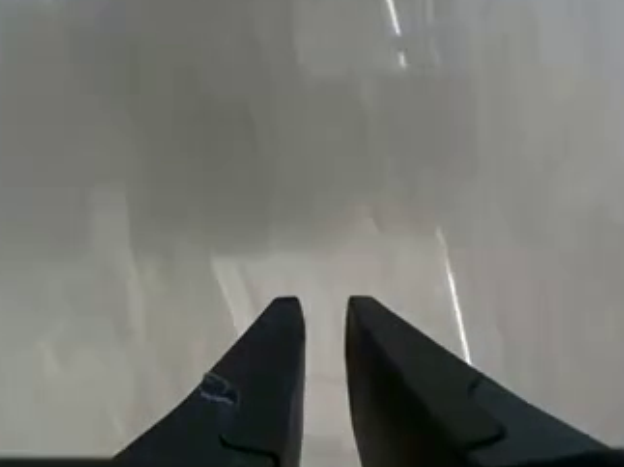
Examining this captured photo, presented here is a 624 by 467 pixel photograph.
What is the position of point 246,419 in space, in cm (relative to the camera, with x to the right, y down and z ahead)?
(-0.7, 1.9, 6.5)

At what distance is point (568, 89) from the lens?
0.427 feet

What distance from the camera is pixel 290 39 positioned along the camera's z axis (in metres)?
0.118

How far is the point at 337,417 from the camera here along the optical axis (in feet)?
0.490

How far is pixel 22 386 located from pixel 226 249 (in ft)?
0.183

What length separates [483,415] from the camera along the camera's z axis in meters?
0.067

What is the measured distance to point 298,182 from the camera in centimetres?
12.8

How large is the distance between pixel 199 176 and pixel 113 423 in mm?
62

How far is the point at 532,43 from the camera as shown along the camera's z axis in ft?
0.413

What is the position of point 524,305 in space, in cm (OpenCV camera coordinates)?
(4.8, 1.6, 14.6)

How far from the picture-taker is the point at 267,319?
0.094m

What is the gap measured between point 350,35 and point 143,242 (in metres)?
0.058

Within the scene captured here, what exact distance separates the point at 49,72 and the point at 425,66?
7.2cm

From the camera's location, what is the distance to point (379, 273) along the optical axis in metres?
0.138

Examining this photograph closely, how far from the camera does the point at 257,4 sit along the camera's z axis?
0.115m

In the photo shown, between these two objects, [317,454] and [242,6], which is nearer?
[242,6]

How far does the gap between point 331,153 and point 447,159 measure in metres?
0.024

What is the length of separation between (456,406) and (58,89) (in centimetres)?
9.1

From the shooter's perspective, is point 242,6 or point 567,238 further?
point 567,238

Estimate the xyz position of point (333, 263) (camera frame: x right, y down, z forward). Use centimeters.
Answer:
(0.4, 0.6, 13.5)
